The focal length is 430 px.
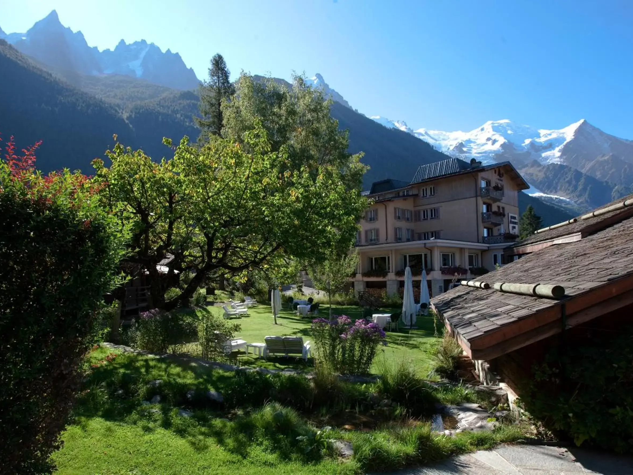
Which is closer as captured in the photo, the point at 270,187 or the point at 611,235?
the point at 611,235

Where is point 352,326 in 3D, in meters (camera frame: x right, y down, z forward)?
(0.91, 2.22, 10.74)

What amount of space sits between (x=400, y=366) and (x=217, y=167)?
933cm

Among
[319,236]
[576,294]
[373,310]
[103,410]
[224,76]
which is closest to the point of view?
[576,294]

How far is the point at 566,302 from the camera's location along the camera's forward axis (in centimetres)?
424

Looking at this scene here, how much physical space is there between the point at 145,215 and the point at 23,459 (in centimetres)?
962

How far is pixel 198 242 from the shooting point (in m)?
14.2

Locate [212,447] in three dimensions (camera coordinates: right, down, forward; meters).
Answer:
(-1.35, 2.74, 5.74)

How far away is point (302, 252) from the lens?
1263 centimetres

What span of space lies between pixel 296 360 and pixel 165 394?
193 inches

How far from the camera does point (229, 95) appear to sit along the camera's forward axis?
38.1 m

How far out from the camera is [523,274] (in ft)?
26.8

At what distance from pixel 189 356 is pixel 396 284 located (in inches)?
1065

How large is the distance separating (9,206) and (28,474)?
240 centimetres

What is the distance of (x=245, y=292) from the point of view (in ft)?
120

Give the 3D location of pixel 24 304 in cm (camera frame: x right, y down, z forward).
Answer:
(-248, 57, 387)

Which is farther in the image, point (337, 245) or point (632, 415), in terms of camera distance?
point (337, 245)

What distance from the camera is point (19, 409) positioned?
3812 millimetres

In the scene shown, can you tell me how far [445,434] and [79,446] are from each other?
482cm

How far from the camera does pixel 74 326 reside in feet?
13.4

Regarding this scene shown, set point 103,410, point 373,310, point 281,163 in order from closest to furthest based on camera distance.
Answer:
1. point 103,410
2. point 281,163
3. point 373,310

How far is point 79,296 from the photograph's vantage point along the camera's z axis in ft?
13.5
